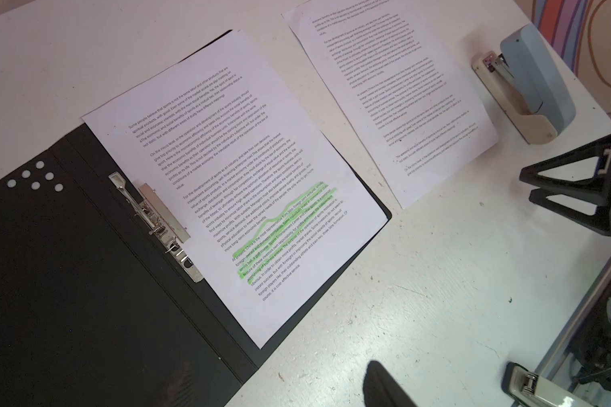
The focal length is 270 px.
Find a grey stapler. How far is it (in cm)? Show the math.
Pixel: (519, 75)
Opposite edges: (500, 42), (561, 131)
Size in the image = √((561 − 500)² + (131 − 42)²) = 108 px
True size ≈ 14.2 cm
Distance = focal length × true size ÷ size in the image = 270 × 14.2 ÷ 108 = 35.5 cm
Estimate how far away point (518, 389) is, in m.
0.318
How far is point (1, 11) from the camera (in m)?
0.301
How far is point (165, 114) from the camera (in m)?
0.311
